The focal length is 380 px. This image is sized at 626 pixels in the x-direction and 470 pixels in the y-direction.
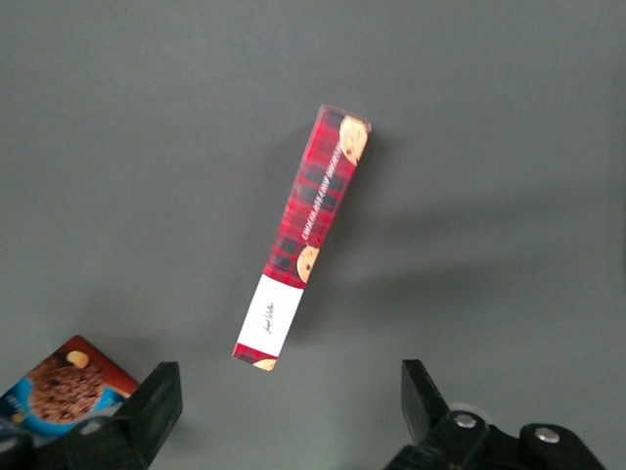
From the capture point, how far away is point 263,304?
0.337 metres

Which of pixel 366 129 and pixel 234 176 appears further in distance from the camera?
pixel 234 176

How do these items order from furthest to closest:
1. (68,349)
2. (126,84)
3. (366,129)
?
(68,349), (126,84), (366,129)

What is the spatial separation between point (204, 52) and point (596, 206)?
0.418 meters

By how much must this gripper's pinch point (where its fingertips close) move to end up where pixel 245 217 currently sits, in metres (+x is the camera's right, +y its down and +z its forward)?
(-0.063, -0.076, 0.243)

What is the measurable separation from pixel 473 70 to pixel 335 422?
425mm

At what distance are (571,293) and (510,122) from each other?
0.202 m

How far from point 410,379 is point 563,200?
34.9cm

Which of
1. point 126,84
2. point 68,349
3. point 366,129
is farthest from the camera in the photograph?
point 68,349

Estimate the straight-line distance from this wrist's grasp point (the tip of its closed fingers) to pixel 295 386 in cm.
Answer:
32.7

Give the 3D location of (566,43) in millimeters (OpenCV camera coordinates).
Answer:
(228, -178, 343)

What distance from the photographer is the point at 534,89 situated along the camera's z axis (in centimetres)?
35.5

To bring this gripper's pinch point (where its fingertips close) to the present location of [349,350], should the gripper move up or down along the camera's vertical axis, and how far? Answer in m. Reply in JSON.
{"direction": "down", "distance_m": 0.077}

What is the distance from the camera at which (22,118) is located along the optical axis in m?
0.380

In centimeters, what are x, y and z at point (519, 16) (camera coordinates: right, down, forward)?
(18.2, -19.9, 33.6)

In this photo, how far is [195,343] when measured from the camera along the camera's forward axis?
45.1 centimetres

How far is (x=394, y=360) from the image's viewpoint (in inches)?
17.69

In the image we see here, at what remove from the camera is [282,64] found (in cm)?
35.9

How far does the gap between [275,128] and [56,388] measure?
34.9cm

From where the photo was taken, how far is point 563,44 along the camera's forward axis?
343 mm

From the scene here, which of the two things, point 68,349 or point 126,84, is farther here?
point 68,349

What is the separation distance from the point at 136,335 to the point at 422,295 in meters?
0.338

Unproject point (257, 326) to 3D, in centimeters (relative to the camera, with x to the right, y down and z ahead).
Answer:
(-5.3, 7.8, 34.4)

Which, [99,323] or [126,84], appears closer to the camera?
[126,84]

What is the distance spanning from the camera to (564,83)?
1.157 feet

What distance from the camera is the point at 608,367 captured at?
44.1 cm

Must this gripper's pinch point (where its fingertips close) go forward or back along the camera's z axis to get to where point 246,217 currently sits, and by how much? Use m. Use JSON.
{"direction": "forward", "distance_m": 0.242}
